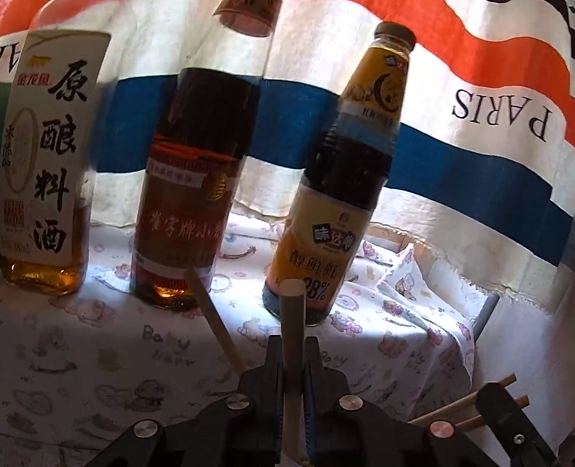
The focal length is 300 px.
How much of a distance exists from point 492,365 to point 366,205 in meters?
0.303

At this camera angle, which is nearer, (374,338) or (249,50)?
(249,50)

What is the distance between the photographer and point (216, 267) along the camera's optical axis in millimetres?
260

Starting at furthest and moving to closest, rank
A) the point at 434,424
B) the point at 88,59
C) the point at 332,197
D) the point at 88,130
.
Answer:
the point at 332,197, the point at 88,130, the point at 88,59, the point at 434,424

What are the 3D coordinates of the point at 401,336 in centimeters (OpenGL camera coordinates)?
(11.2, -9.8, -26.2)

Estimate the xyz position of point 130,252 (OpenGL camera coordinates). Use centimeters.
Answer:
(-13.6, -1.4, -23.1)

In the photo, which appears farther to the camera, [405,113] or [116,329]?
[405,113]

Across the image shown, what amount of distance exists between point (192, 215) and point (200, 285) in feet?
0.134

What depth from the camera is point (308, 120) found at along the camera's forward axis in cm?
20.4

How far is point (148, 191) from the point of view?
0.166 meters

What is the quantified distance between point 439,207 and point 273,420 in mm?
283

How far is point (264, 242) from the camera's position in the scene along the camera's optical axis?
11.86 inches

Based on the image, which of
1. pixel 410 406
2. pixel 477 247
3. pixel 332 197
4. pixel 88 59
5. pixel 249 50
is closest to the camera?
pixel 88 59

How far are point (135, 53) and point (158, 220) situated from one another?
0.366 feet

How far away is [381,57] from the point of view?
17.5 cm

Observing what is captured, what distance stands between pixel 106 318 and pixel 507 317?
428 mm

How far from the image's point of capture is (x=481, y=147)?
0.240 metres

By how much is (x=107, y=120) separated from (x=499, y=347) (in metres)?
0.472

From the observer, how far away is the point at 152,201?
164 millimetres

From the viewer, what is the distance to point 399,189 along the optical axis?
0.938 feet

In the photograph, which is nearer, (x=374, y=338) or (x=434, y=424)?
(x=434, y=424)

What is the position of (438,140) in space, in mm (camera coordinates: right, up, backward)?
(155, 100, -269)

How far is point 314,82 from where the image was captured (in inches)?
7.69
